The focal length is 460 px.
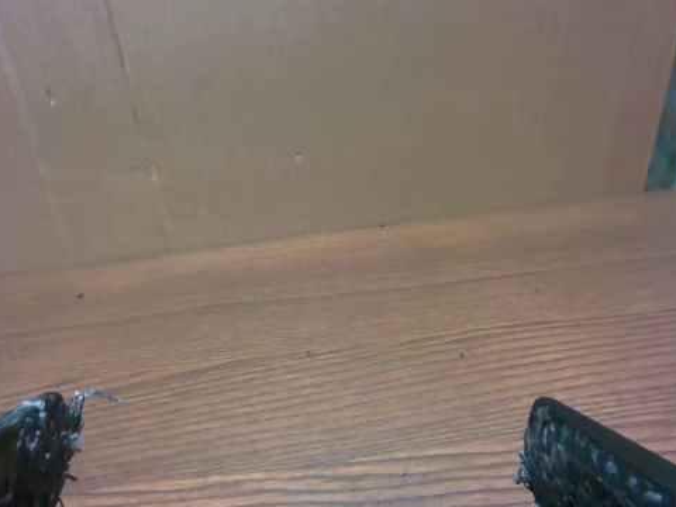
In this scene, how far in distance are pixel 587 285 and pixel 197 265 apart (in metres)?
0.445

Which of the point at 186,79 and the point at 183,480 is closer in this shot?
the point at 183,480

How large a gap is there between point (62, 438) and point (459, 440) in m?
0.277

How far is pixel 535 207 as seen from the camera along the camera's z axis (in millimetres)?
646

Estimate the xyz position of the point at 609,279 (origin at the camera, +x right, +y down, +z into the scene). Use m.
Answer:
(0.267, 0.026, 0.469)

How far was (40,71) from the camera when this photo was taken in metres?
0.520

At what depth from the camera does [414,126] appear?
59.0cm

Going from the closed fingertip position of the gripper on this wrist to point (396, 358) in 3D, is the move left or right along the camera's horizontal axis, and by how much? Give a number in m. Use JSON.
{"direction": "right", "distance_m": 0.056}

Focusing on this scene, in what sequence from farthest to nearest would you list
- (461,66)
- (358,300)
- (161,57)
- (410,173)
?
(410,173) > (461,66) > (161,57) > (358,300)

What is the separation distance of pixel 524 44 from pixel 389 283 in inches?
13.20

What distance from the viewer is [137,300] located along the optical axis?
1.696ft

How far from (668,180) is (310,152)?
0.498 meters

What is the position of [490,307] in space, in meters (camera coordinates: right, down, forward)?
(0.144, 0.051, 0.444)

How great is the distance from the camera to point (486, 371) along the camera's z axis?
36.8cm

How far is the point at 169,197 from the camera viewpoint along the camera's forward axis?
0.599m

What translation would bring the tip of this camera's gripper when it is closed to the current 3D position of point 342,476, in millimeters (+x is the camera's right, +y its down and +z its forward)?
(10, 108, 197)

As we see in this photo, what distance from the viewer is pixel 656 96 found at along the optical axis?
1.974ft

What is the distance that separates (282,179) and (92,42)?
277 mm

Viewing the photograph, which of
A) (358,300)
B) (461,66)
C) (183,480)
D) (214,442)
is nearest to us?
(183,480)

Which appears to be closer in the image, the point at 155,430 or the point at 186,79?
the point at 155,430

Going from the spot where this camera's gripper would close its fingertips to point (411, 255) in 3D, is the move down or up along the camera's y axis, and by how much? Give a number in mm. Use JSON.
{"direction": "up", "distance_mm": 32}

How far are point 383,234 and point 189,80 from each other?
0.313m

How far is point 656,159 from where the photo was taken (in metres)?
0.646

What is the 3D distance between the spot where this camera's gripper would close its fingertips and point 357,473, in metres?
0.226

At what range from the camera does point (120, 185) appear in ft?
1.922

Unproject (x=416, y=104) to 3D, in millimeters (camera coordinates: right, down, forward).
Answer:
(97, -186, 579)
